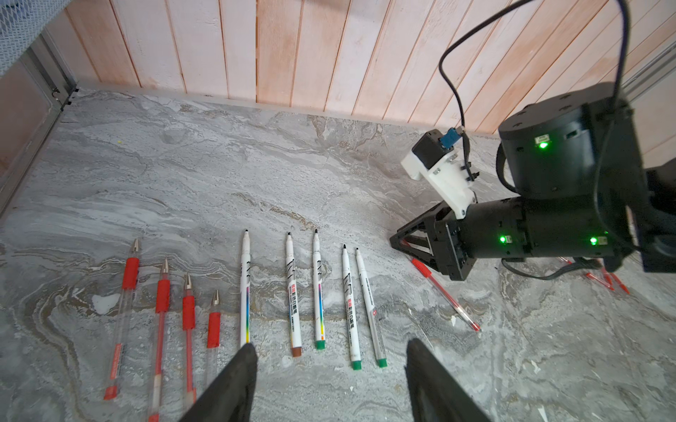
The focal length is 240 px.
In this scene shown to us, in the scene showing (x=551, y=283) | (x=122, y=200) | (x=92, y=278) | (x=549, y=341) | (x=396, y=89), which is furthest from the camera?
(x=396, y=89)

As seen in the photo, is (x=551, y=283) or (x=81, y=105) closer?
(x=81, y=105)

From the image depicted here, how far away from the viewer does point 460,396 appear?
0.07 metres

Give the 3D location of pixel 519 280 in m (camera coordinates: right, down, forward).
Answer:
(0.299, 0.094, 0.376)

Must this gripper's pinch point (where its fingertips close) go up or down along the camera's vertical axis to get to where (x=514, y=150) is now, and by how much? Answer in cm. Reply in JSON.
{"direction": "up", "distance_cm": 10.1}

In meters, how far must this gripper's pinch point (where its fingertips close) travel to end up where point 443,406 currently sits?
0.04

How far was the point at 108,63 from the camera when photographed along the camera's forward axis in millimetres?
368

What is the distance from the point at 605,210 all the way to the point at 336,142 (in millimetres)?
344

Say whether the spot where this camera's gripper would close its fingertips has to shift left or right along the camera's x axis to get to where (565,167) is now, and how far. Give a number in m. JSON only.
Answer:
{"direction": "right", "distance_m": 0.171}

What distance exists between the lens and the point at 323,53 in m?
0.42

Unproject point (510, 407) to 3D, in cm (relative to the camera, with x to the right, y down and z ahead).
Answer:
(20.7, 20.4, 27.2)

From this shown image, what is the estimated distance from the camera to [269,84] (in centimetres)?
44.3

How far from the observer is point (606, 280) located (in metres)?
0.43

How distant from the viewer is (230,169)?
0.34m

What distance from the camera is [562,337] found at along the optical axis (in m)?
0.34

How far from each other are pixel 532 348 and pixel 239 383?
0.41 meters

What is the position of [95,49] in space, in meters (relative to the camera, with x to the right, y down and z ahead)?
(-0.349, -0.235, 0.352)

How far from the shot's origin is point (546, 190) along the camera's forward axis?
0.607ft

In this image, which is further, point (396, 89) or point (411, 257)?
point (396, 89)

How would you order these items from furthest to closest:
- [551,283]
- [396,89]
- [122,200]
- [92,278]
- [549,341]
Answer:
1. [396,89]
2. [551,283]
3. [549,341]
4. [122,200]
5. [92,278]

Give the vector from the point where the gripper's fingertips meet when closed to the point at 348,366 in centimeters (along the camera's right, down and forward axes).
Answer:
(2.0, 9.6, 15.6)

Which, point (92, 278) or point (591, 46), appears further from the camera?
point (591, 46)

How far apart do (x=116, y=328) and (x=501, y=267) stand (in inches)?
19.62

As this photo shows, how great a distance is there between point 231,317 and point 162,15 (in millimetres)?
404

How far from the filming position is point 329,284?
28.9 cm

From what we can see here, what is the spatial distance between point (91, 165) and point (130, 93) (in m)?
0.14

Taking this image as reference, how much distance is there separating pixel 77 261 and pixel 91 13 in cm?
32.2
